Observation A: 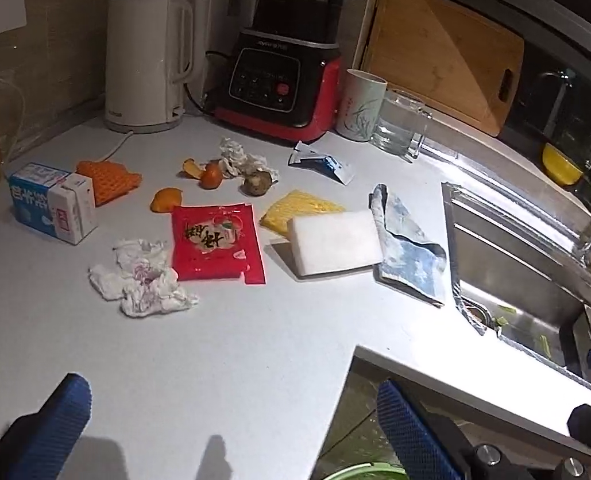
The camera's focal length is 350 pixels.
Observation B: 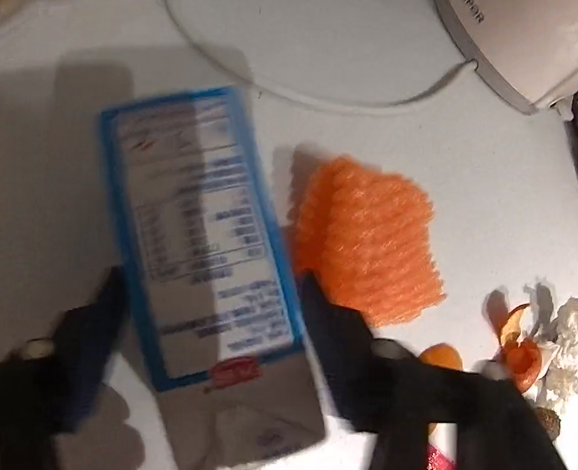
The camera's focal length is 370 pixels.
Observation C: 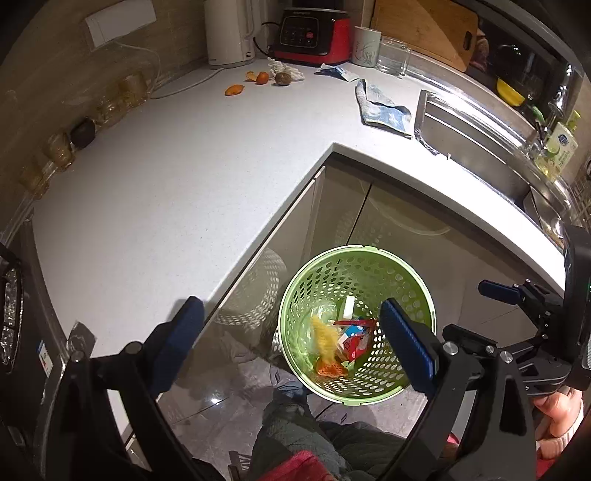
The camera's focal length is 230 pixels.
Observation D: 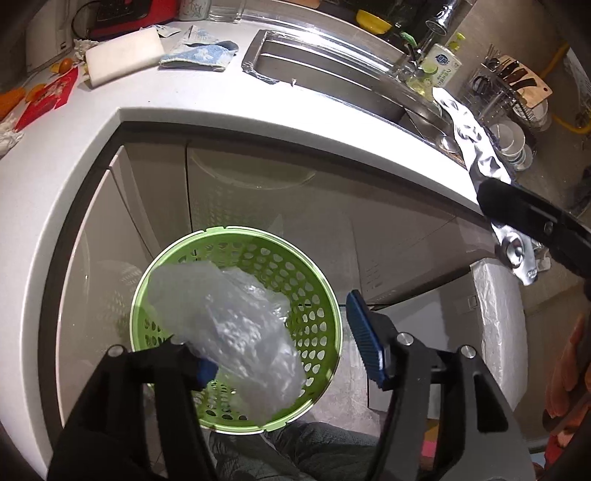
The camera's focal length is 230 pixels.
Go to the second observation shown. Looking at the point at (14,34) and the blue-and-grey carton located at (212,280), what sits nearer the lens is the blue-and-grey carton located at (212,280).
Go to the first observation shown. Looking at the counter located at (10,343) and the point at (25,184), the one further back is the point at (25,184).
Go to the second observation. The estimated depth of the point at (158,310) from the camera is 3.4 inches.
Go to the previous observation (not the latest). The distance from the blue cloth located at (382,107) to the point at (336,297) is 17.5 inches.
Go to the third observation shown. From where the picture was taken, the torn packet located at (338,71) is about 17.3 inches away.
